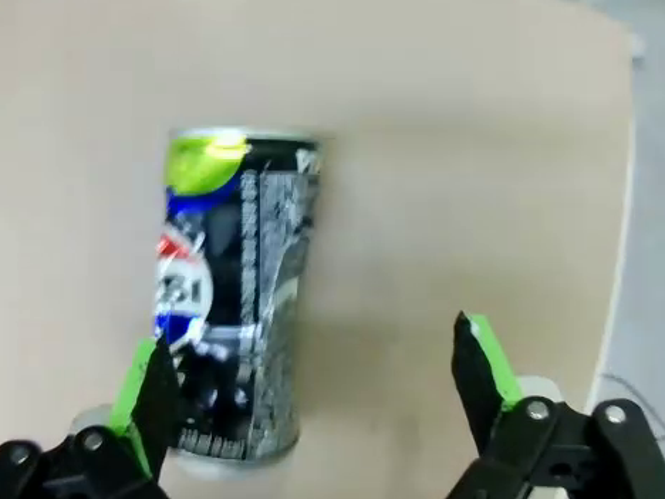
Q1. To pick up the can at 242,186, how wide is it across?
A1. About 46 mm.

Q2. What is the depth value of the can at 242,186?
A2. About 155 mm.

